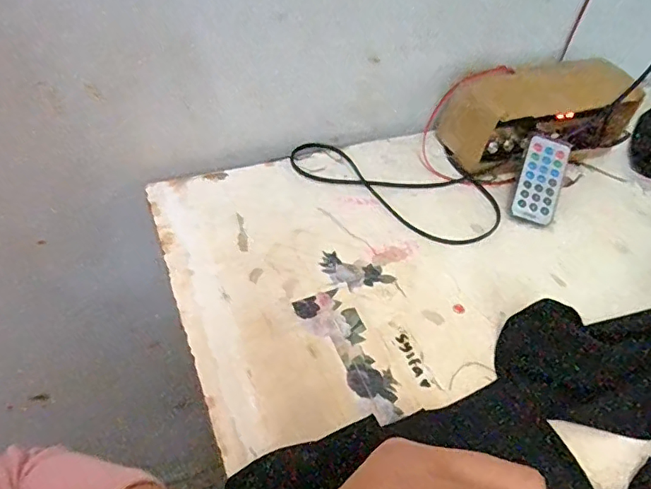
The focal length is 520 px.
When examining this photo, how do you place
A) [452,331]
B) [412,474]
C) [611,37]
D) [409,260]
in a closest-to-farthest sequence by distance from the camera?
[412,474], [452,331], [409,260], [611,37]

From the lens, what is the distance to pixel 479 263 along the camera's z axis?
455 millimetres

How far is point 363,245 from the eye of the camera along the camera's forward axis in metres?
0.449

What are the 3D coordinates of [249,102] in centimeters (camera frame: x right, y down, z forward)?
(-7.0, -13.1, 47.7)

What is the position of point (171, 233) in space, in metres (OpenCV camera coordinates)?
(-0.129, -0.009, 0.438)

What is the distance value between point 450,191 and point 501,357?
0.591 feet

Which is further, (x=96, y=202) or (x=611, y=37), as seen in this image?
(x=611, y=37)

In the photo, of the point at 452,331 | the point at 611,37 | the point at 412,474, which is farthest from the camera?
the point at 611,37

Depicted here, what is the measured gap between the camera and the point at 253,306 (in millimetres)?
406

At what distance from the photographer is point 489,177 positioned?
0.525m

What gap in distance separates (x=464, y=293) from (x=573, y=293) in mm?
94

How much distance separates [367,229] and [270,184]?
103 mm

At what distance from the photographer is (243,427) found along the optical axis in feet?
1.125

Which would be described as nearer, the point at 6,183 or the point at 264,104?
the point at 6,183

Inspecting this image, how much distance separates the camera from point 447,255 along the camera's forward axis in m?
0.458

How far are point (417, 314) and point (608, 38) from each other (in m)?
0.402

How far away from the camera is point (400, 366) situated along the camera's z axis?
0.381 meters

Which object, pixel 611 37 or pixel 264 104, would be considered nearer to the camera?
pixel 264 104

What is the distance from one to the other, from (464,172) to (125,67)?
0.325 metres

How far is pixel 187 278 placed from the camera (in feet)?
1.345

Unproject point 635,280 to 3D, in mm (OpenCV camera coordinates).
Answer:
(268, 31, 449)

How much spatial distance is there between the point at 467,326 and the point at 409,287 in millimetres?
54

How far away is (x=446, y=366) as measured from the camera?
38.4 centimetres
